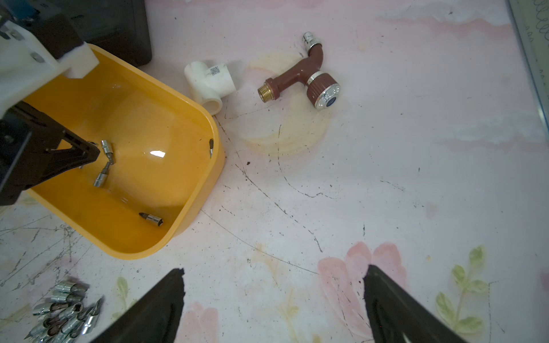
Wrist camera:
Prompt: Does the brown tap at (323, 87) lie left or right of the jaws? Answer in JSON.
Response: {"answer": "right"}

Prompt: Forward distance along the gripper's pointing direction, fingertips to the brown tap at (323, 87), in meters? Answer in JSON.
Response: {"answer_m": 0.191}

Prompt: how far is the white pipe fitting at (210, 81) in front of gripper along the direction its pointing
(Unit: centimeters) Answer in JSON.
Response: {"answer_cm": 20.4}

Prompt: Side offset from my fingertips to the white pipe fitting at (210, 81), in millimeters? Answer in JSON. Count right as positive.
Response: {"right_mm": -81}

